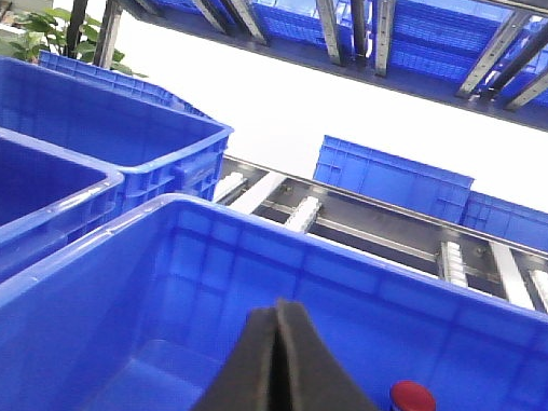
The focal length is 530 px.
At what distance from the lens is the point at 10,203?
0.482 m

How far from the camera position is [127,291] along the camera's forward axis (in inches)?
16.34

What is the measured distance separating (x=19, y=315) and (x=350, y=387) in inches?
9.81

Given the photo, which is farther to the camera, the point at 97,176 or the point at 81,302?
the point at 97,176

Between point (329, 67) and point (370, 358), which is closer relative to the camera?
point (370, 358)

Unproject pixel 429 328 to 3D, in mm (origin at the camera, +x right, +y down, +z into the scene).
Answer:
(124, 97, 421)

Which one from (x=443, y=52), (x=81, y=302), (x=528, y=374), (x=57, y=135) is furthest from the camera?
(x=443, y=52)

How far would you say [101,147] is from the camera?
0.777 m

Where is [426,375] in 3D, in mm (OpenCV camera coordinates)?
(125, 139, 435)

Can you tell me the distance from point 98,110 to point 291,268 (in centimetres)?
46.4

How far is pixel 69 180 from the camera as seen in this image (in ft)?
1.504

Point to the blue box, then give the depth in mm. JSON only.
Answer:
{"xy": [87, 250], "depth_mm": 331}

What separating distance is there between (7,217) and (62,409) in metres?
0.204

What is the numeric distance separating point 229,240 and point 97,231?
0.125 metres

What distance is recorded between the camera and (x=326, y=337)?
44.5 cm

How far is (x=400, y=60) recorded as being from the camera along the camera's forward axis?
1039mm

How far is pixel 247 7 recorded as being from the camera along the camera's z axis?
3.270 feet

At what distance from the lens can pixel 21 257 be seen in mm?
329
